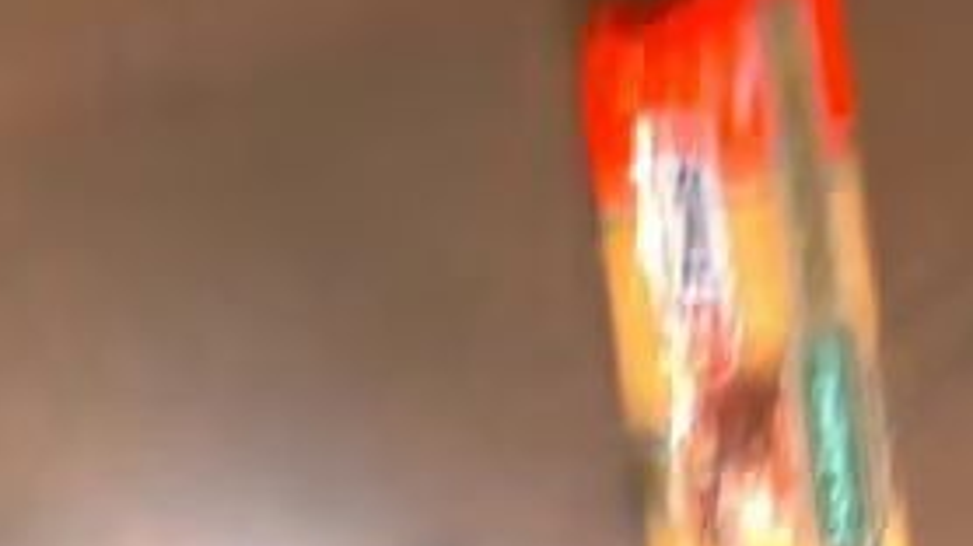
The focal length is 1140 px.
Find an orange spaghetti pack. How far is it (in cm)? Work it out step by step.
Pixel: (719, 85)
Endpoints: (626, 418), (876, 387)
Apparent size = √((876 − 626)² + (418 − 387)²) = 252 px
Real size ≈ 8.0 cm
Depth = focal length × real size ÷ apparent size = 1140 × 8.0 ÷ 252 = 36.2 cm
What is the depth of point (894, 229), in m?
0.384
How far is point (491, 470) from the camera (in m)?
0.404
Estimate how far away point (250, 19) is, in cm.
38.7
